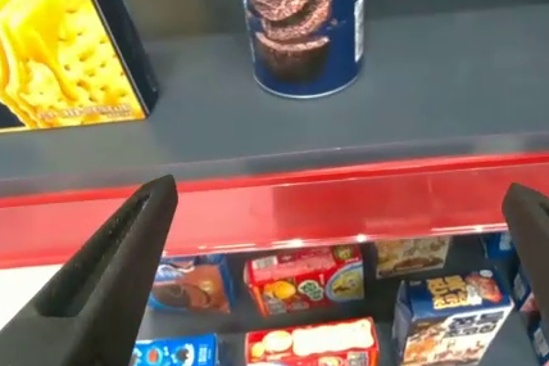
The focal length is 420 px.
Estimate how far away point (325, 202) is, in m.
0.213
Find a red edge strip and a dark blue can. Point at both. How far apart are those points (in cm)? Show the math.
Red edge strip: pixel (430, 195), depth ~ 21.2 cm
Dark blue can: pixel (304, 14), depth ~ 20.4 cm
Difference across the image ~ 10.8 cm
Depth difference = 21.2 - 20.4 = 0.8 cm
Straight-line distance = sqrt(difference across the image**2 + depth difference**2) = sqrt(10.8**2 + 0.8**2) = 10.8 cm
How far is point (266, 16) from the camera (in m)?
0.211
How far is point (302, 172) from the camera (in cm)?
20.8
